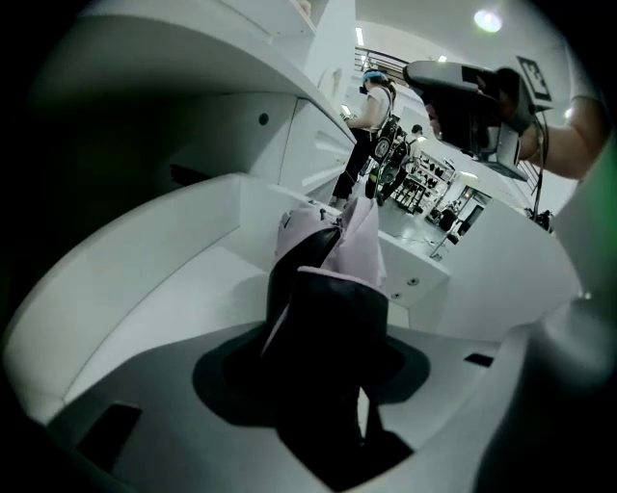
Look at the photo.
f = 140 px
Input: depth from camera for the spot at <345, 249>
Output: Roughly 3.7 inches.
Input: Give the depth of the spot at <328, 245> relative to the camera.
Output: 3.9 inches or so.
